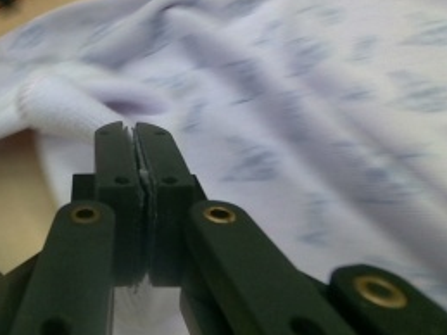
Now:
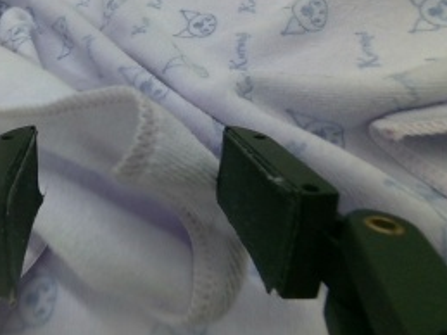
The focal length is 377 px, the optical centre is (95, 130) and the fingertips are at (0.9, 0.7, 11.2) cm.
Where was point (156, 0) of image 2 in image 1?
[358, 52]
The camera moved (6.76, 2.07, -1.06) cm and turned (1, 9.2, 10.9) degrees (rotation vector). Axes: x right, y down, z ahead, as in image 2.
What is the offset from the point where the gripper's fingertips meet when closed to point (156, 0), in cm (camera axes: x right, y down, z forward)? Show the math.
In image 1: (358, 52)
Lens distortion: small
Without the rotation = (358, 52) rotated by (-1, -9.2, -10.9) degrees = (259, 27)
Parallax in x = 259 − 156 = 103 px
Pixels from centre = 259 − 95 = 164 px
Depth = (focal length × move right − pixels from centre × move ahead) ÷ parallax = (377 × 6.76 − 164 × (-1.06)) ÷ 103 = (2548.52 − (-173.84)) ÷ 103 = 2722.36 ÷ 103 = 26.4 cm
Right of the camera = (x − centre x) × depth ÷ focal length = (156 − 95) × 26.4 ÷ 377 = 4.3 cm
Down from the camera = (y − centre y) × depth ÷ focal length = (0 − 130) × 26.4 ÷ 377 = -9.1 cm
From the fingertips = (right, down, depth) − fingertips = (4.3, -9.1, 26.4) − (0.9, 0.7, 11.2) = (3.4, -9.8, 15.2) cm
Between the fingers? no
